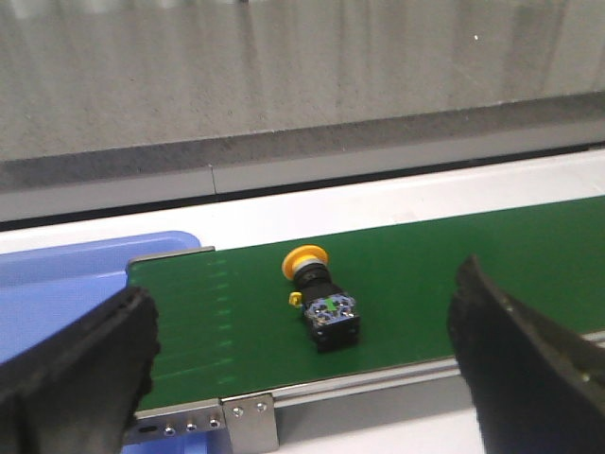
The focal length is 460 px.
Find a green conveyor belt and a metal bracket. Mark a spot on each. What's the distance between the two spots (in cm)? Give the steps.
Green conveyor belt: at (233, 340), depth ≈ 34.5 cm
Metal bracket: at (249, 413), depth ≈ 31.5 cm
Offset in the image plane ≈ 4.3 cm
Depth offset = 34.5 - 31.5 = 3.0 cm
Total distance = √(offset in the image plane² + depth offset²) = √(4.3² + 3.0²) = 5.2 cm
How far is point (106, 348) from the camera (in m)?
0.085
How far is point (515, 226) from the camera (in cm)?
44.0
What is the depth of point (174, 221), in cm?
57.7
